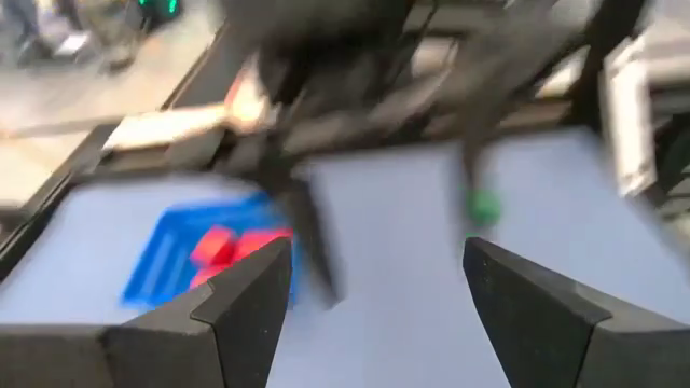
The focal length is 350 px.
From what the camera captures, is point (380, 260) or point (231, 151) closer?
point (231, 151)

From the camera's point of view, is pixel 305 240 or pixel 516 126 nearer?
pixel 305 240

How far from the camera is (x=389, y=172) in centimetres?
45.9

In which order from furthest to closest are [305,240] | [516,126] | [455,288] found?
[516,126], [455,288], [305,240]

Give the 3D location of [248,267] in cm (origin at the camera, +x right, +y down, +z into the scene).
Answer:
(-2.4, 1.7, 8.3)

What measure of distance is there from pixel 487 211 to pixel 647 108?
27.2cm

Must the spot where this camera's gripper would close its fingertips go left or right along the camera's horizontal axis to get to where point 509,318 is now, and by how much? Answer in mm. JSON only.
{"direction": "right", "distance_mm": 28}

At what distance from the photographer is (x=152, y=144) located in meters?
0.594

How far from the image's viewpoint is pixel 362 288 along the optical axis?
0.346 metres

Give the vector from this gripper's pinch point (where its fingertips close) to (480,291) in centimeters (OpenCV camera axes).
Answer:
(2.7, 0.7, -1.3)

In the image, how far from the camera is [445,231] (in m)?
0.378

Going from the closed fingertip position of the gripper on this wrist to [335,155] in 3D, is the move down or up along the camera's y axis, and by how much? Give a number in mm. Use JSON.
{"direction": "up", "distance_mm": 40}

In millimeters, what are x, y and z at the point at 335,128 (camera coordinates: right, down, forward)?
(-6, -32, 165)

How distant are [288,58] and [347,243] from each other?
29.2 centimetres

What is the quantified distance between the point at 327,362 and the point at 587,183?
342mm

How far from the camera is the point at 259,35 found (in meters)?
0.111

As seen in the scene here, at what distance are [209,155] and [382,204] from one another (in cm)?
27.7

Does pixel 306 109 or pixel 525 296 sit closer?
pixel 525 296

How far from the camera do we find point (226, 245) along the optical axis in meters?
0.376

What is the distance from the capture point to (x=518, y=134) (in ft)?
1.508

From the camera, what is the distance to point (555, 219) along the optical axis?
0.366 meters

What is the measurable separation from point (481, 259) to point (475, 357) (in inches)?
9.07

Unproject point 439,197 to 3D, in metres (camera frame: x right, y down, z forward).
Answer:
(0.108, 0.000, 0.414)

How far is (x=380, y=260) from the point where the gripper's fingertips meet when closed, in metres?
0.261

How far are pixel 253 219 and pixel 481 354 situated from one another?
0.250 metres

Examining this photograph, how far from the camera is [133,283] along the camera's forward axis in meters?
0.327

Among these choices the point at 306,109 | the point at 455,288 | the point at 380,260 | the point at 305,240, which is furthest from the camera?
the point at 380,260
